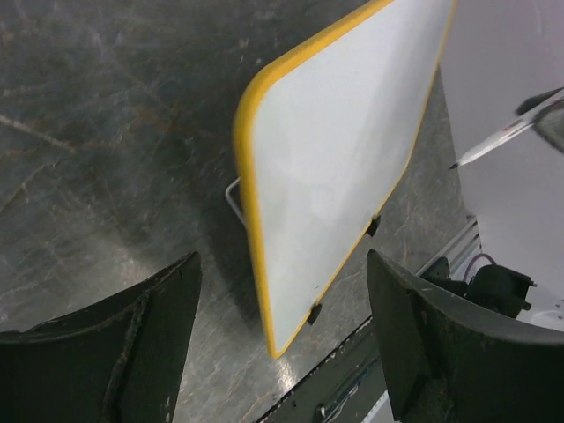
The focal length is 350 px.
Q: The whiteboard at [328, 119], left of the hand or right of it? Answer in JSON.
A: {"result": "right"}
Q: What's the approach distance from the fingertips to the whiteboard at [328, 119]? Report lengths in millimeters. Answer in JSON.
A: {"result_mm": 89}
